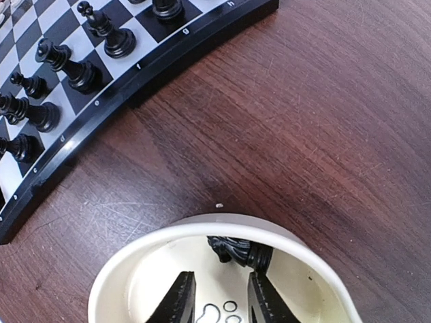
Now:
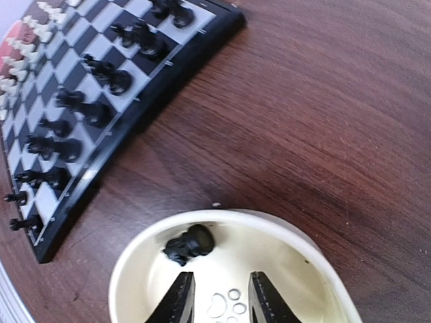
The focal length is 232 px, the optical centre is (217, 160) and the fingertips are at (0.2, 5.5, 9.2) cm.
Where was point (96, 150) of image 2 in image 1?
[77, 121]
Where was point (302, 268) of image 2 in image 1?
[305, 283]
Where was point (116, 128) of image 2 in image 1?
[105, 98]
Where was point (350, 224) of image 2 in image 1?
[353, 241]
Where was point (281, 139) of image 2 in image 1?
[300, 144]
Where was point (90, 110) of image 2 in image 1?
[77, 71]
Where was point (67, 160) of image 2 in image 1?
[41, 128]
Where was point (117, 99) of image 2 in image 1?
[112, 62]
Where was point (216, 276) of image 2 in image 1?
[211, 285]
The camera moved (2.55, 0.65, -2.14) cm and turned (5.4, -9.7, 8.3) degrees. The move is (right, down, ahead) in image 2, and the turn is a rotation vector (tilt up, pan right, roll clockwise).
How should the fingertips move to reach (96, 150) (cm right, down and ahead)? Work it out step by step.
Match in image 1: (77, 121)
Lens distortion: too large to triangulate
Depth by eye ≈ 15.1 cm
Right of the camera ≈ -8.8 cm
Down from the camera ≈ -0.7 cm
Offset = (right, down, depth) − fingertips = (-8.8, -0.7, 15.1) − (0.2, 5.5, 9.2) = (-9.0, -6.2, 5.9) cm
Between the fingers? no
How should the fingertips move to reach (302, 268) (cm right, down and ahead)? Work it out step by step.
Match in image 1: (305, 283)
Lens distortion: too large to triangulate
Depth by eye ≈ 10.6 cm
Right of the camera ≈ 4.4 cm
Down from the camera ≈ 5.6 cm
Offset = (right, down, depth) − fingertips = (4.4, 5.6, 10.6) − (0.2, 5.5, 9.2) = (4.2, 0.1, 1.4) cm
Between the fingers? maybe
